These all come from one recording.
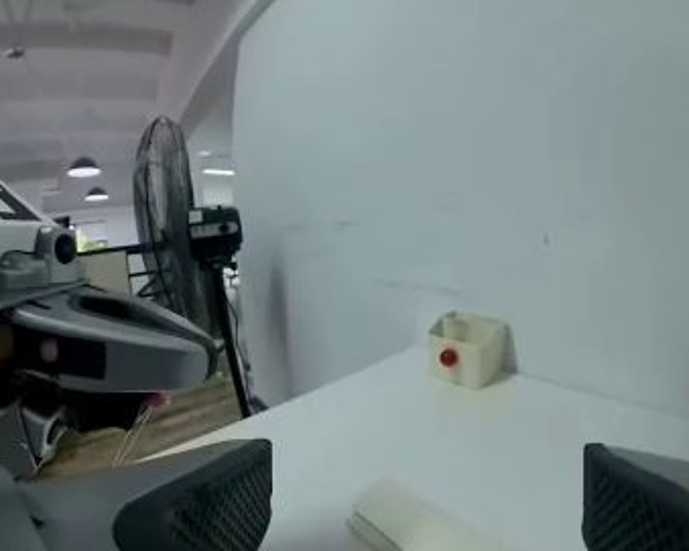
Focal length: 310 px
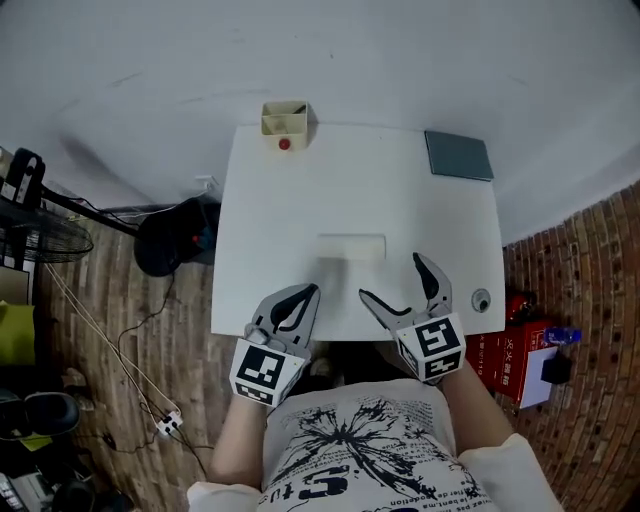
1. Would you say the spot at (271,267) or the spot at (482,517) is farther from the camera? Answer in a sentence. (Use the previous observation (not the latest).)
The spot at (271,267) lies farther out.
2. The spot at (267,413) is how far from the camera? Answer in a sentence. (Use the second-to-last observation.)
The spot at (267,413) sits about 19.1 in away.
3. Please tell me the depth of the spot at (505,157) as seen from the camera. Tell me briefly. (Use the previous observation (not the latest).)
19.6 in or so.
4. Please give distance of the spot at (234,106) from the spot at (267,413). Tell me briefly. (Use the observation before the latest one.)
About 69.0 in.
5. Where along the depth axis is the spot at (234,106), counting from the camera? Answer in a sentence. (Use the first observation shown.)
That's 66.0 in.
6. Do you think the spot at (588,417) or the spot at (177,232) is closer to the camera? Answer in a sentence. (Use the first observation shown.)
Pretty sure it's the spot at (588,417).
